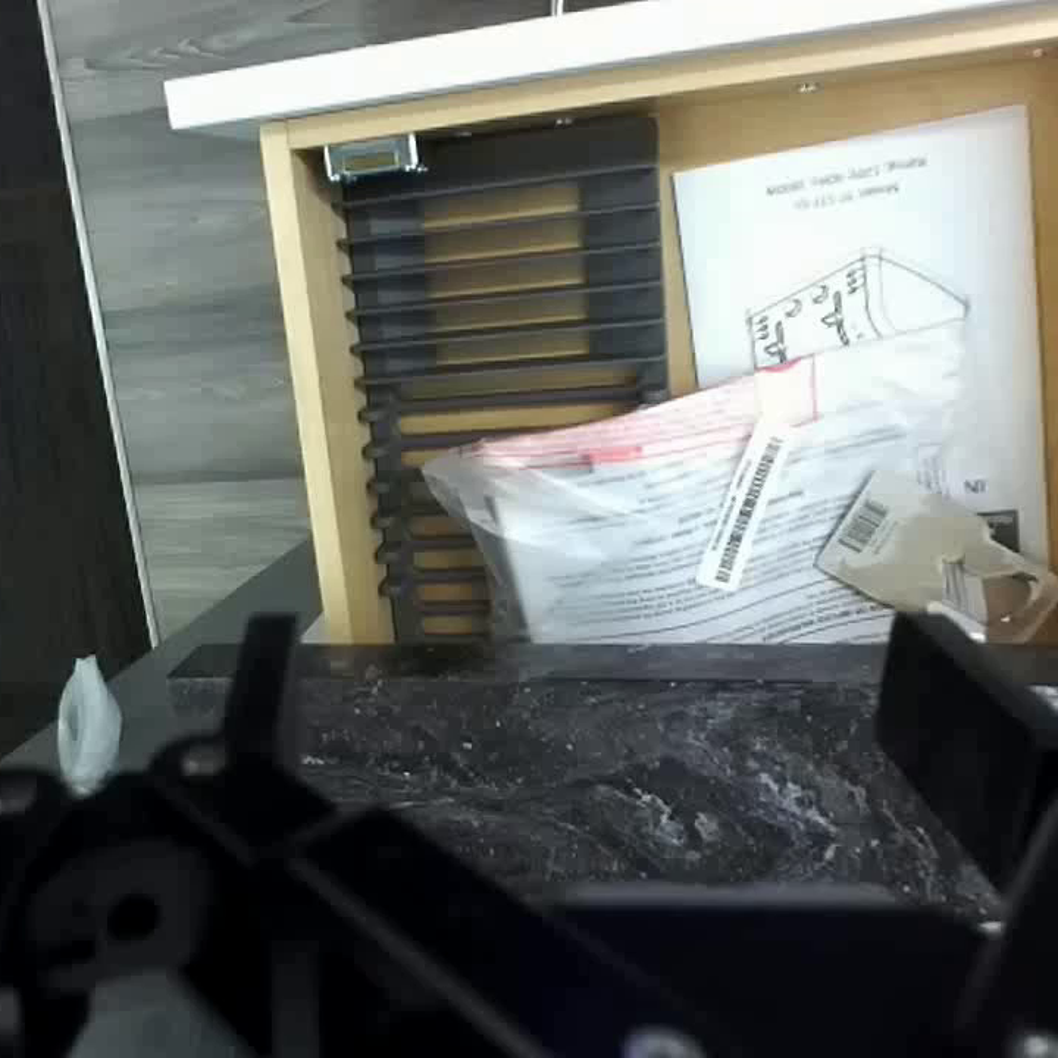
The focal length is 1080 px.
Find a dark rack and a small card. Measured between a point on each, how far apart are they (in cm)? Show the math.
Dark rack: pixel (613, 278), depth ≈ 51.4 cm
Small card: pixel (869, 550), depth ≈ 51.3 cm
Offset across the image ≈ 17.8 cm
Depth offset = 51.4 - 51.3 = 0.1 cm
Distance = √(offset across the image² + depth offset²) = √(17.8² + 0.1²) = 17.8 cm
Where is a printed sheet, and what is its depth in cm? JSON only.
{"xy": [908, 222], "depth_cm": 47.8}
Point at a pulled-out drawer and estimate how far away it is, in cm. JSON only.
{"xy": [324, 381], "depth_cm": 49.7}
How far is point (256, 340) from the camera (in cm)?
138.9
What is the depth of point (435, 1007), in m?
0.08
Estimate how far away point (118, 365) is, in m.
1.45
